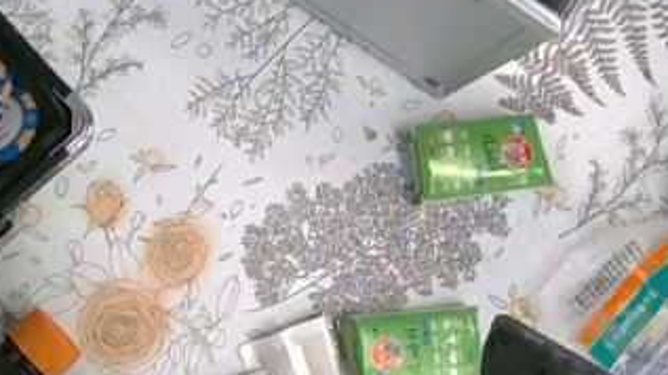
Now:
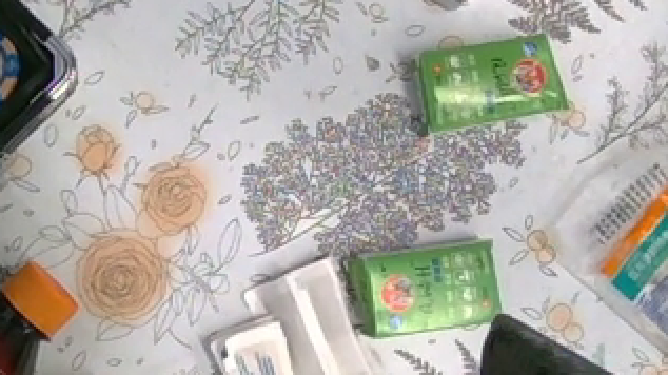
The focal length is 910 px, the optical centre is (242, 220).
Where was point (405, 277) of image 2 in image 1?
[395, 338]
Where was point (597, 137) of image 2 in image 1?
[578, 213]
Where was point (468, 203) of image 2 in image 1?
[456, 270]
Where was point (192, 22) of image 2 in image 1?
[202, 86]
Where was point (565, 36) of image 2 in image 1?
[551, 117]
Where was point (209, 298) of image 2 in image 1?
[206, 351]
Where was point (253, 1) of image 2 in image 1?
[261, 69]
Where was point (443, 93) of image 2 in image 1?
[436, 165]
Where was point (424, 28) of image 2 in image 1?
[419, 103]
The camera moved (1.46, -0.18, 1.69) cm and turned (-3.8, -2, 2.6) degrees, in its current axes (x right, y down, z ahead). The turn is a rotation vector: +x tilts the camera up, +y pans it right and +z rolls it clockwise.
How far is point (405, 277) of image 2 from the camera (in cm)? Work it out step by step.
Same point in image 1: (395, 338)
Lens distortion: small
Without the rotation = (395, 338) rotated by (3.8, 2, -2.6) degrees = (431, 270)
Parallax in x = 431 - 405 = 26 px
Pixels from centre = 431 - 242 = 189 px
Depth = (focal length * move right - pixels from centre * move ahead) / parallax = (910 * 1.46 - 189 * 1.69) / 26 = (1328.6 - 319.41) / 26 = 1009.19 / 26 = 38.8 cm
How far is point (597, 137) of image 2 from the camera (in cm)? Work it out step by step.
Same point in image 1: (578, 213)
Lens distortion: small
Without the rotation = (578, 213) rotated by (3.8, 2, -2.6) degrees = (614, 136)
Parallax in x = 614 - 597 = 17 px
Pixels from centre = 614 - 242 = 372 px
Depth = (focal length * move right - pixels from centre * move ahead) / parallax = (910 * 1.46 - 372 * 1.69) / 17 = (1328.6 - 628.68) / 17 = 699.92 / 17 = 41.2 cm
